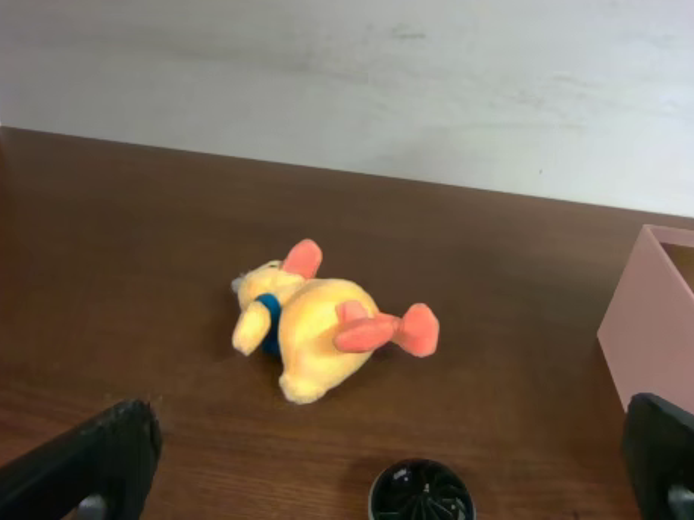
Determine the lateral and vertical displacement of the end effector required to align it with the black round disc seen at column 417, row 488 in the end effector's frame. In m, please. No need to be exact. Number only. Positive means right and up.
[0.01, -0.14]

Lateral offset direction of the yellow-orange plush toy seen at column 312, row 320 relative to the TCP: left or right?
left

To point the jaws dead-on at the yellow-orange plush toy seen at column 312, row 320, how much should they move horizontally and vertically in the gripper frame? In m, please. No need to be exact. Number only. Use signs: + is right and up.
[-0.05, -0.10]

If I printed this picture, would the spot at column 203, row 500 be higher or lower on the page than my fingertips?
lower

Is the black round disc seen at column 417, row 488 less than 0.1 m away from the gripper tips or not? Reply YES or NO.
NO

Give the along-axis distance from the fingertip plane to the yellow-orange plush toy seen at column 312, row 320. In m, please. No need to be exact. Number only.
0.18

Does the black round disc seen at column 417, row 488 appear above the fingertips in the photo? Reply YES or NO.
NO

